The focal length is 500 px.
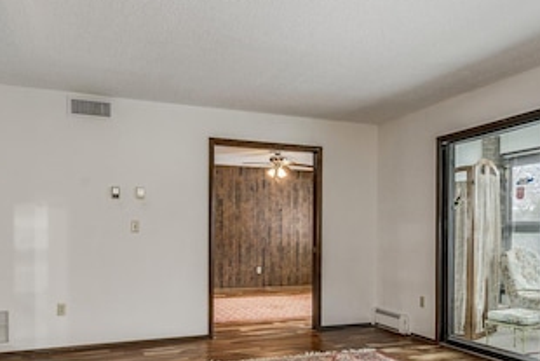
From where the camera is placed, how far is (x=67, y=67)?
4283mm

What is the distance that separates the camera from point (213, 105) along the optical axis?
5353 mm

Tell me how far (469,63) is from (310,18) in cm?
149

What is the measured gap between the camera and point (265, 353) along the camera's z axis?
4420mm

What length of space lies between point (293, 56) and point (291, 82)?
2.09 feet

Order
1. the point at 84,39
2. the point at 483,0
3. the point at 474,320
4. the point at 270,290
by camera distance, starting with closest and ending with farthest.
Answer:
the point at 483,0 → the point at 84,39 → the point at 474,320 → the point at 270,290

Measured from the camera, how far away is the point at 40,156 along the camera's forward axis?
4.83 m

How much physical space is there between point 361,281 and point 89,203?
3.14 meters

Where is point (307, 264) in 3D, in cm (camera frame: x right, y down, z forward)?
(81, 177, 1019)

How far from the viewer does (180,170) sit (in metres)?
5.23

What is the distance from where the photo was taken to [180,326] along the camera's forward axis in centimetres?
506

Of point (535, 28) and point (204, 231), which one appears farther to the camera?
point (204, 231)

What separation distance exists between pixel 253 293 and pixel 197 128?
5028 millimetres

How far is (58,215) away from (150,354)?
1559 millimetres

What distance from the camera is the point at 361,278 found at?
586cm

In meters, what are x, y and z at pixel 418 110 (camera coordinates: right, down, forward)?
(1.63, -0.73, 5.39)

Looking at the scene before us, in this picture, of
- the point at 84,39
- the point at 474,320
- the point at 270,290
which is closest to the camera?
the point at 84,39

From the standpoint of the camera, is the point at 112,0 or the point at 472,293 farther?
the point at 472,293

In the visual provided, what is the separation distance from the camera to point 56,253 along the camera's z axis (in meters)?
4.75

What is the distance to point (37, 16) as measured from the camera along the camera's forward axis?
3352 millimetres

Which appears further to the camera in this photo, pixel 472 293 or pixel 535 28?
pixel 472 293

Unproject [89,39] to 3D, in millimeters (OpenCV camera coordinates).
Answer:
(-1212, -934, 3687)

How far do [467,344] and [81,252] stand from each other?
12.5ft
